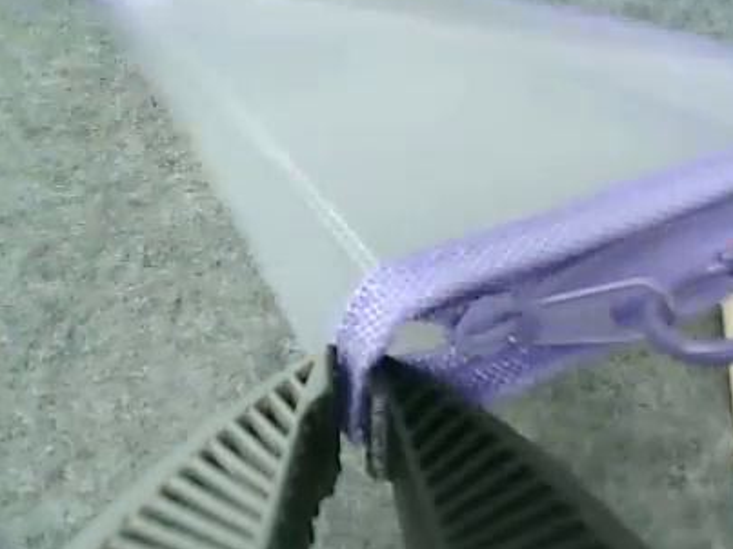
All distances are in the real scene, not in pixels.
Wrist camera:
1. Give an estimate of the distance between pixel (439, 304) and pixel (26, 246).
0.182 m
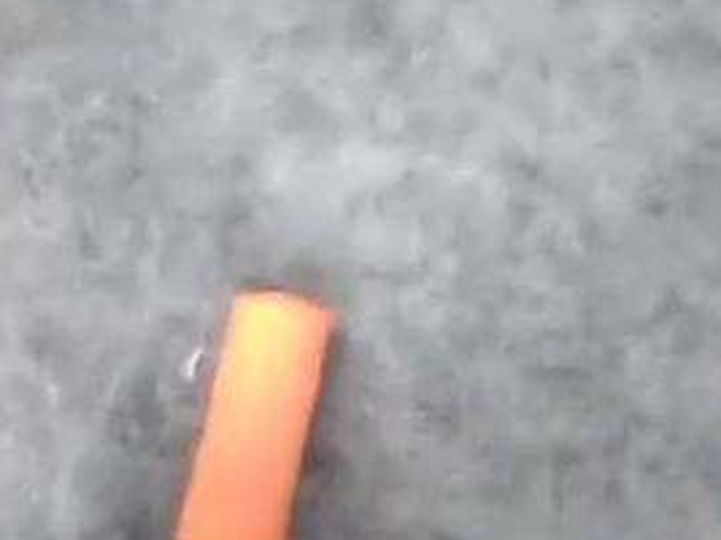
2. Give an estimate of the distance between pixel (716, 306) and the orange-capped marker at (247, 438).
0.047 m
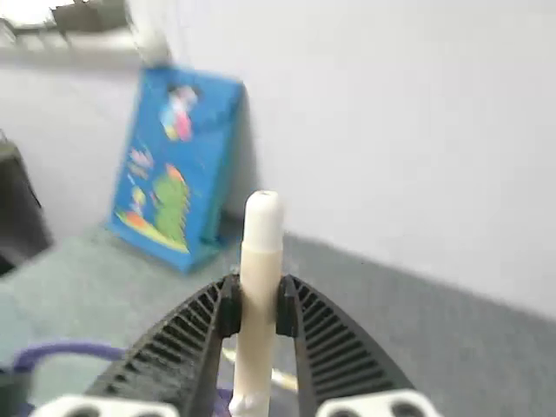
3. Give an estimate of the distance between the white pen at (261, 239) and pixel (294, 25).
0.402 m
